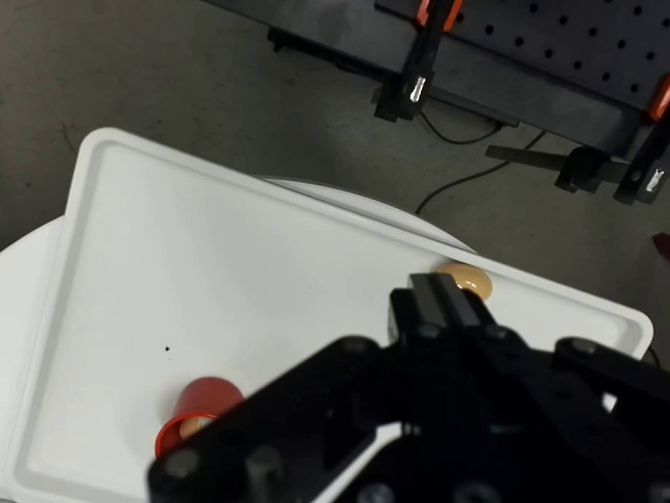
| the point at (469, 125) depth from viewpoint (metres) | 1.36 |
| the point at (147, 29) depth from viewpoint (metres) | 1.28 |
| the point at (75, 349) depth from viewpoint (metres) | 0.61 |
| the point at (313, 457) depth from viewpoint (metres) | 0.10 |
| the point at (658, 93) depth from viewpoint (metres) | 0.42 |
